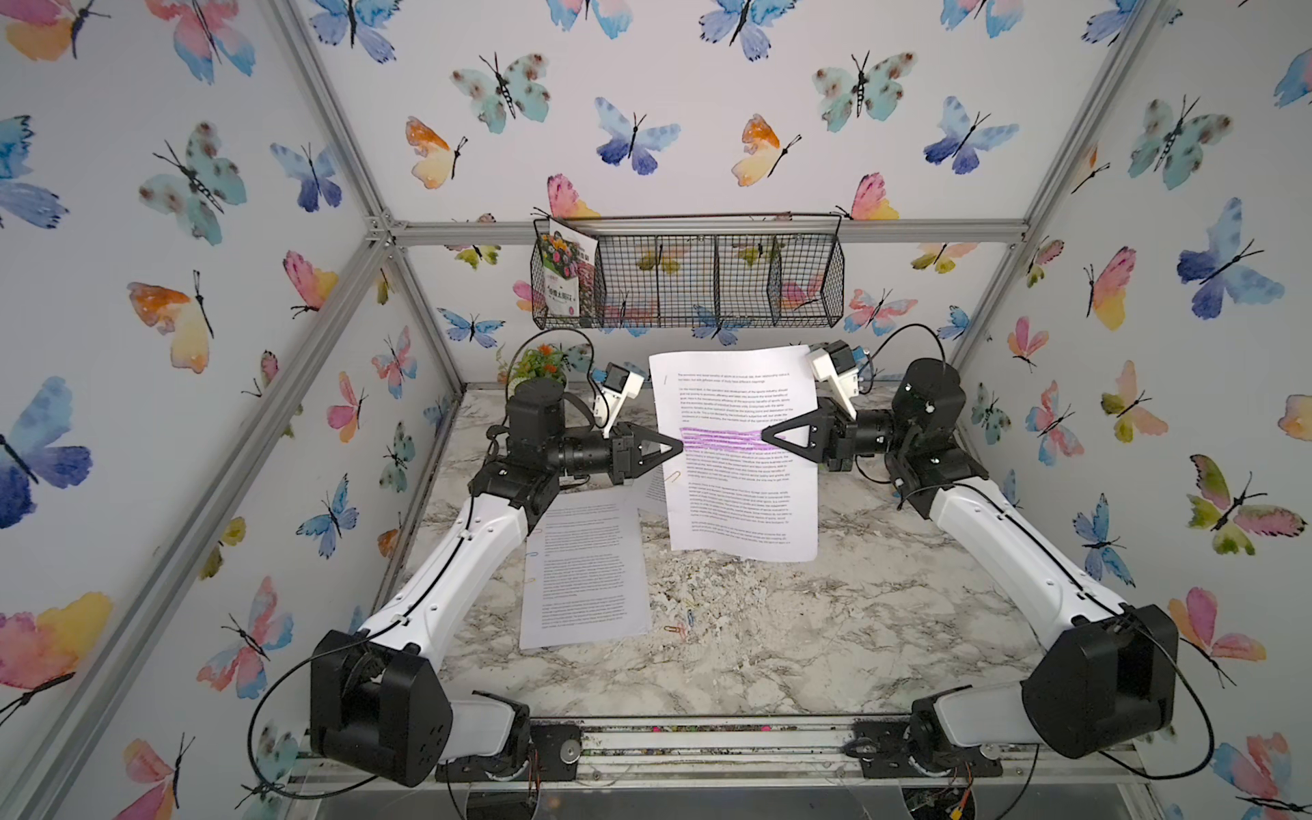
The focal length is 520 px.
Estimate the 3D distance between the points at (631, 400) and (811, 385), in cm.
22.6
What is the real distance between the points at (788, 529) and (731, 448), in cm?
14.2
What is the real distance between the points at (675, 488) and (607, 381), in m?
0.183
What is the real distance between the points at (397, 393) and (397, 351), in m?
0.085
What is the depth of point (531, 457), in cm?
60.4
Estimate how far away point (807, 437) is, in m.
0.651
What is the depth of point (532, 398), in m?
0.587
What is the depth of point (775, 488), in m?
0.676
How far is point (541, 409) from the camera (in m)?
0.580
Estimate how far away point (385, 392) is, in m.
1.007
